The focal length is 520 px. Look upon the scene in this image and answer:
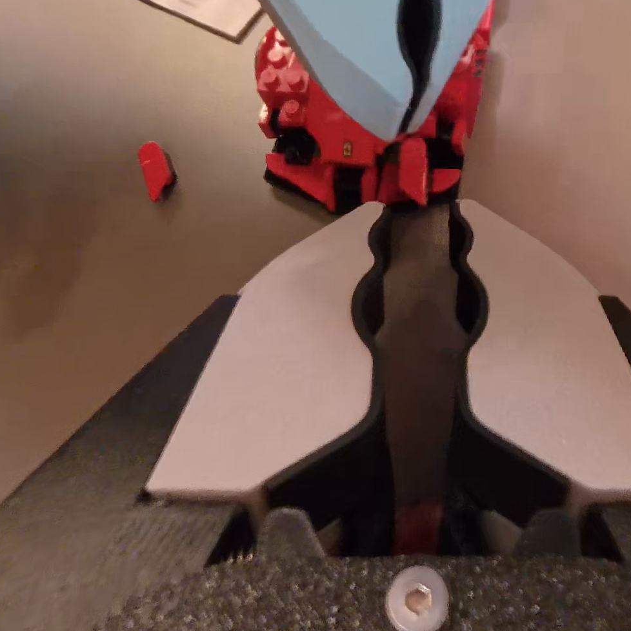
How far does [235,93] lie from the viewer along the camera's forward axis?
0.626 feet

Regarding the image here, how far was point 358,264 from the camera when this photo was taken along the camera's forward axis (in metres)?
0.10

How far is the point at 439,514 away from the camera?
0.452 feet

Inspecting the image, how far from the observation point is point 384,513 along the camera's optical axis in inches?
5.60

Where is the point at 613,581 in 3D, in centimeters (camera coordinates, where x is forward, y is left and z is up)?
(5.0, -3.0, -2.6)

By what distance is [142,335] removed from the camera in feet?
0.58

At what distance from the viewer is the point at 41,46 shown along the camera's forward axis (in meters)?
0.22

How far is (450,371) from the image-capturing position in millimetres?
144

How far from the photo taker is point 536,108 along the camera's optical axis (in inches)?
6.02

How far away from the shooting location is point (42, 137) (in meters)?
0.21
